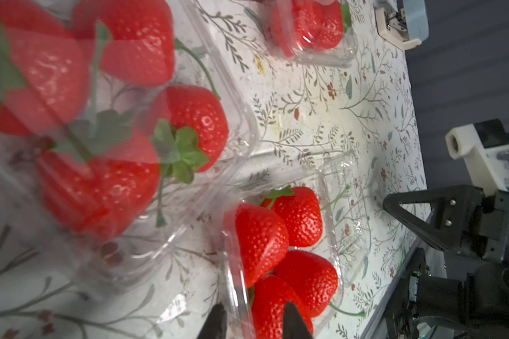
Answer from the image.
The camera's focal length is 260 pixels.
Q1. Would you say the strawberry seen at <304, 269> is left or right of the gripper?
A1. right

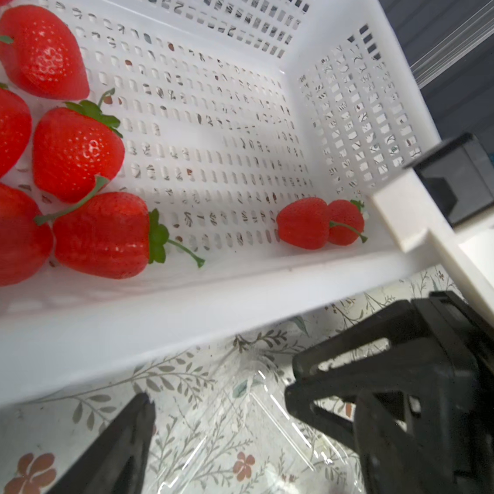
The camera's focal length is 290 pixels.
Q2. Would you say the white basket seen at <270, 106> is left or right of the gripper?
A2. right

